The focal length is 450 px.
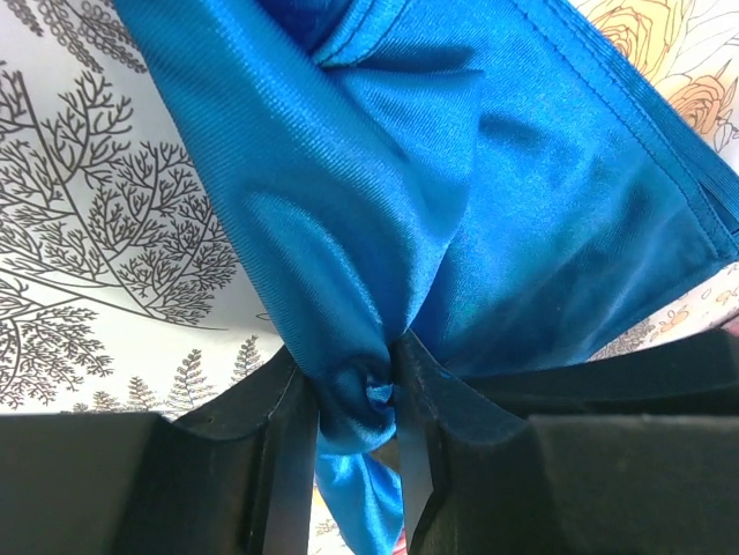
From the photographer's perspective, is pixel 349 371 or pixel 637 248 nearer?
pixel 349 371

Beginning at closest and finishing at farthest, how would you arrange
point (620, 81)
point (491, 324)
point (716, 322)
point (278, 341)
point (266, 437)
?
point (266, 437) → point (620, 81) → point (278, 341) → point (491, 324) → point (716, 322)

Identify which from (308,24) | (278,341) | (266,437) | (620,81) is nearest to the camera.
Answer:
(266,437)

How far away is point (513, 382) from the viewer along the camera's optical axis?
0.515ft

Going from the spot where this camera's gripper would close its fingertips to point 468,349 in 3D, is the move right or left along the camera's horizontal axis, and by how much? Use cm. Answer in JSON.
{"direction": "right", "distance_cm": 4.3}

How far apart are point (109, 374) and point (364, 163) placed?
0.101 meters

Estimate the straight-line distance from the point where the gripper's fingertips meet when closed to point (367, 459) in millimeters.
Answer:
53

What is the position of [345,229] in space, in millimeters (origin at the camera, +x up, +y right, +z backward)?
(12, -3, -108)

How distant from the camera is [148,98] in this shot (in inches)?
3.36

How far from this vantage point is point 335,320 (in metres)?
0.116

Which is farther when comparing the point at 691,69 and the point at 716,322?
the point at 716,322

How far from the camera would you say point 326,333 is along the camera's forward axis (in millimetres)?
117

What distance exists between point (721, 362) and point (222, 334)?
0.482ft

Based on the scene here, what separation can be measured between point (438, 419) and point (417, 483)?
13 millimetres

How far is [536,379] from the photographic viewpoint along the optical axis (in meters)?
0.155

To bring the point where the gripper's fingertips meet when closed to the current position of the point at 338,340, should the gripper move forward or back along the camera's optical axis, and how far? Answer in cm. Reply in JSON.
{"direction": "back", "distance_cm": 3.1}

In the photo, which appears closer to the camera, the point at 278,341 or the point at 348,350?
the point at 348,350

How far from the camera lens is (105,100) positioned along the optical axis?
83 millimetres

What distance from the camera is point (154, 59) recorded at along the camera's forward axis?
0.079 m

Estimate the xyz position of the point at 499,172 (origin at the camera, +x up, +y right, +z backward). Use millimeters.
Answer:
(30, 39, -126)

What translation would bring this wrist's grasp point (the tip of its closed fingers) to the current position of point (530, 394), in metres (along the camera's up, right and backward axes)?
(-0.020, 0.058, -0.001)

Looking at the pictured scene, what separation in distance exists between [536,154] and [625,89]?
2.6cm

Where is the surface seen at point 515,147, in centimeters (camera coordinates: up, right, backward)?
(3.6, 4.2, -12.1)

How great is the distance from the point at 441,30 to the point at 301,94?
0.106ft

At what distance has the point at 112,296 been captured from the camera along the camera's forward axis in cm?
11.6

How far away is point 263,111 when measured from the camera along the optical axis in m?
0.086

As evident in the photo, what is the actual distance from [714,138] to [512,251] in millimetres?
72
